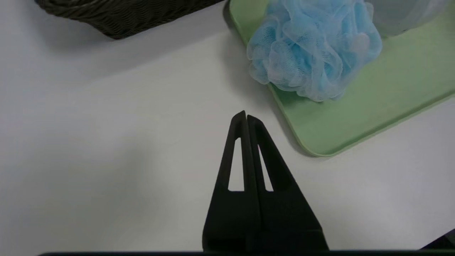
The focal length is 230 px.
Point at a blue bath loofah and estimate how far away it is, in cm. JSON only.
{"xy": [315, 42], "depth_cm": 21.3}
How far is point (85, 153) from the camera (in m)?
0.279
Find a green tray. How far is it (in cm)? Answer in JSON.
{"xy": [405, 82], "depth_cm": 32.0}
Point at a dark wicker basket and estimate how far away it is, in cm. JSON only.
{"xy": [121, 18], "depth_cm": 26.9}
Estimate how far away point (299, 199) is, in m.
0.065
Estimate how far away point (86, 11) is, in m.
0.221
